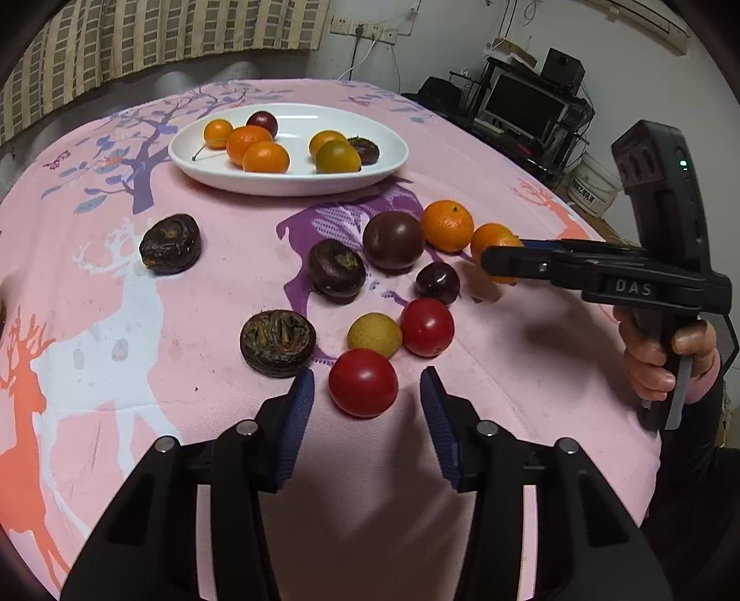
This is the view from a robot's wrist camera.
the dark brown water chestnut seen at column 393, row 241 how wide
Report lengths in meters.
0.040
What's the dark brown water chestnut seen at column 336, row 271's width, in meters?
0.035
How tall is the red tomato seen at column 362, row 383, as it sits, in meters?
0.025
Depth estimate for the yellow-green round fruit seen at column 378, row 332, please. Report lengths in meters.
0.135
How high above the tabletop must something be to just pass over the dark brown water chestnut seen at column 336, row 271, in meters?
0.023
